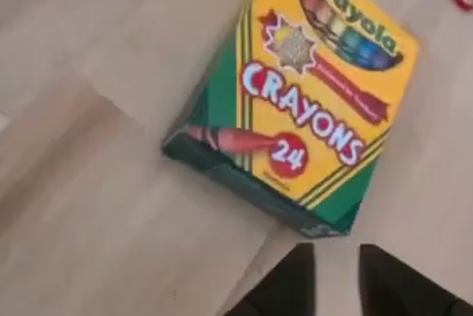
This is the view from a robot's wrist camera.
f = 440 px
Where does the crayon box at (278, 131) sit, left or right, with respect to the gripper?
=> left
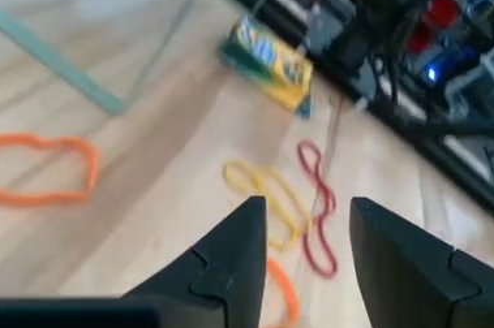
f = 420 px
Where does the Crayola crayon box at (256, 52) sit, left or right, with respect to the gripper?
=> left
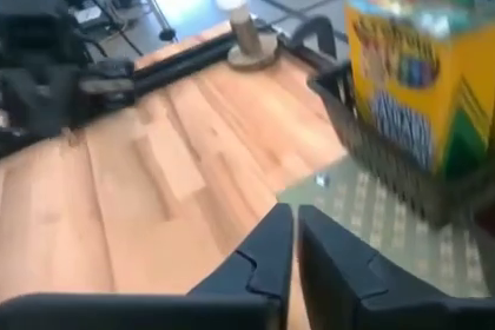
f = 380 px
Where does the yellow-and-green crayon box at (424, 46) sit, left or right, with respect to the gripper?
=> right
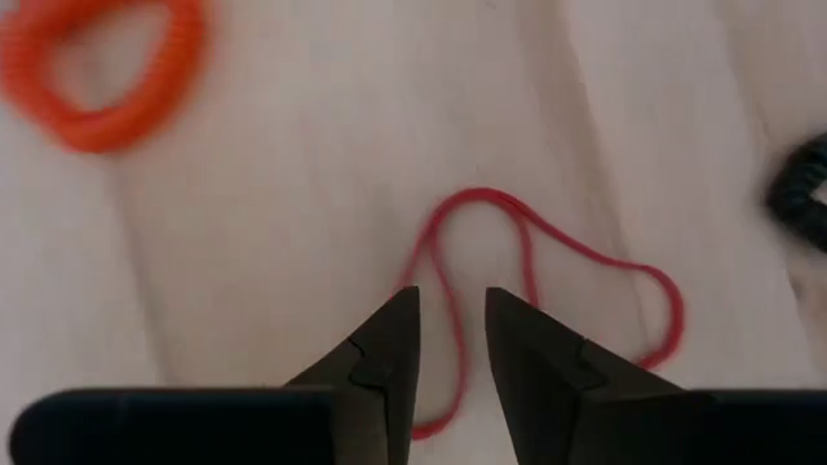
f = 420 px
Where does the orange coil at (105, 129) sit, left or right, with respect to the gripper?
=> left
